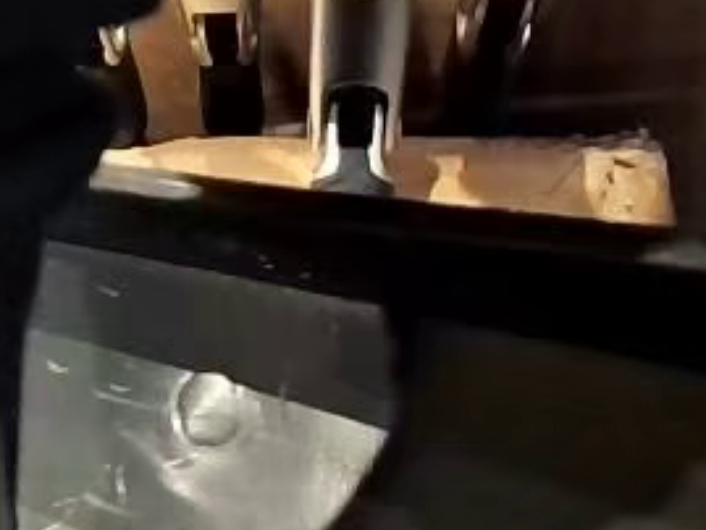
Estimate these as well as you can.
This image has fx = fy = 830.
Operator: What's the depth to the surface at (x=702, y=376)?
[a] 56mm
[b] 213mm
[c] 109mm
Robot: [c]
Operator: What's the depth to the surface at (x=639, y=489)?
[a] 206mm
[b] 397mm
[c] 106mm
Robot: [c]
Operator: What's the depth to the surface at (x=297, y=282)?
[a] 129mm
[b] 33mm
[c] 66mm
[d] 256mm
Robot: [a]
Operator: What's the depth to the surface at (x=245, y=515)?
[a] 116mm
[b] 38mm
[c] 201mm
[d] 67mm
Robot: [a]
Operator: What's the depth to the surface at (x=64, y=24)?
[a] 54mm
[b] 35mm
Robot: [a]
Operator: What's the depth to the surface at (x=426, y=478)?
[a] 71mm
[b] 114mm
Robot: [b]
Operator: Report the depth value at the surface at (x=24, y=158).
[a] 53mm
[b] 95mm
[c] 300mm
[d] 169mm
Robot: [a]
